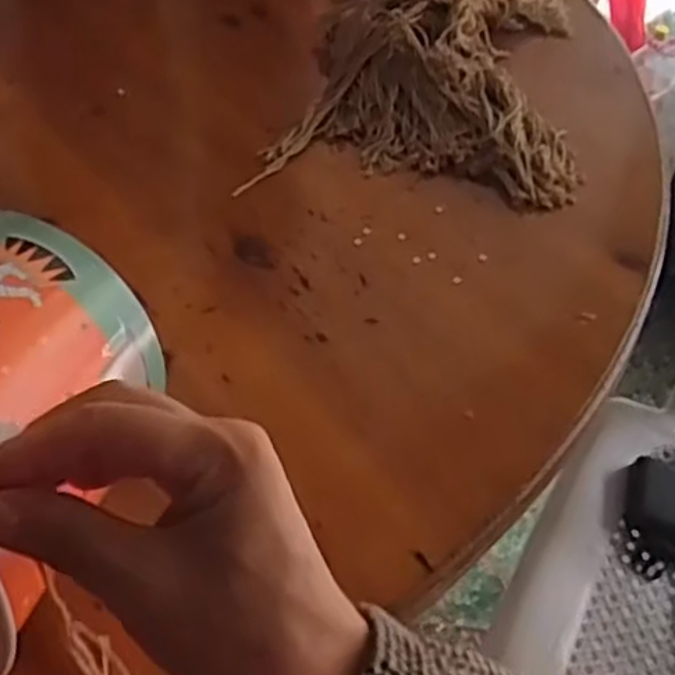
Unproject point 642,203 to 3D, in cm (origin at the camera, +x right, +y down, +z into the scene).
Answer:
(21.1, -9.3, 61.8)

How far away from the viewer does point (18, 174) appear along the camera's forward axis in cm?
60.9

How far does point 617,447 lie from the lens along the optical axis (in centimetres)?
90.1

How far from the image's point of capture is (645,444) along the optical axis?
91.0 cm

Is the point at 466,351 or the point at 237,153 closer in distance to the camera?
the point at 466,351

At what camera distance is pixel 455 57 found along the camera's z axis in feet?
2.320

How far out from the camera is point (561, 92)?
0.752 m

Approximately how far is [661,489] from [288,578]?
0.707 metres

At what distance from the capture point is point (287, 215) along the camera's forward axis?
59.6cm

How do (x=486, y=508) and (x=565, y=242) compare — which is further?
(x=565, y=242)

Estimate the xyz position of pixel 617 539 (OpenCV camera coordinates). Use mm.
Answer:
(264, 190, 850)

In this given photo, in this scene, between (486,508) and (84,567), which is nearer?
(84,567)

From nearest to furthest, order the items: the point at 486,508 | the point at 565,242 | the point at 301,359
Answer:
the point at 486,508 → the point at 301,359 → the point at 565,242

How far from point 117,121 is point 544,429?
1.284ft

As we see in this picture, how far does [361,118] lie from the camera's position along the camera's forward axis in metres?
0.663

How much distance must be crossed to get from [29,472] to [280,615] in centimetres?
8.1

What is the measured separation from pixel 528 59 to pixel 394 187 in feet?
0.828

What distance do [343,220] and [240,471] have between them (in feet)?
1.188

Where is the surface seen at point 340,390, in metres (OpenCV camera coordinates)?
(0.002, 0.029, 0.492)

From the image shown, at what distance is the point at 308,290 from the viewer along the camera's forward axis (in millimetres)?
546

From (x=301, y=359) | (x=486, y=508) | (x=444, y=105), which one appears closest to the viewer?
(x=486, y=508)

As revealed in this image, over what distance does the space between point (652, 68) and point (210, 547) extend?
1.777 meters

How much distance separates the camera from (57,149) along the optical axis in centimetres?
63.1
